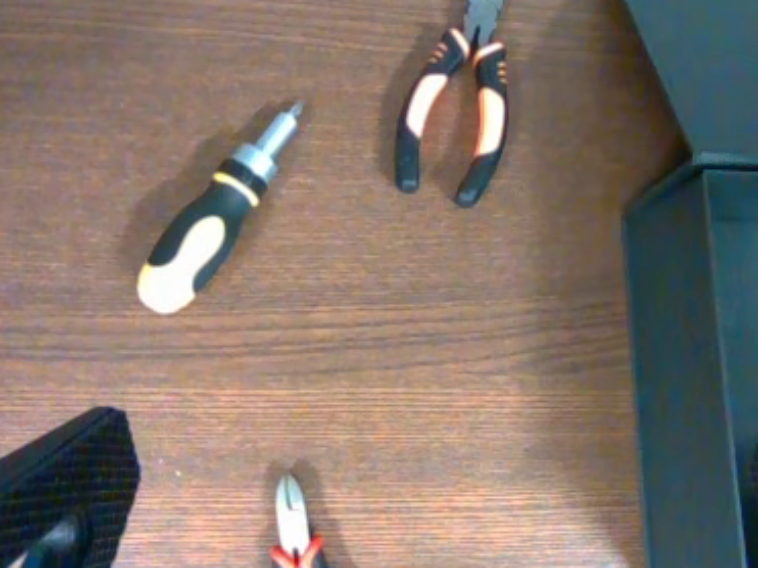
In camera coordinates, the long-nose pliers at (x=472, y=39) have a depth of 0.351 m.
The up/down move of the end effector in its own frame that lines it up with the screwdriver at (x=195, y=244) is 0.070 m down.
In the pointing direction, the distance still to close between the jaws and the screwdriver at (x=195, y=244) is 0.183 m.
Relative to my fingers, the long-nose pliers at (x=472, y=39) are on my right.
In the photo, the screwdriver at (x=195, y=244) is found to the left of the gripper.
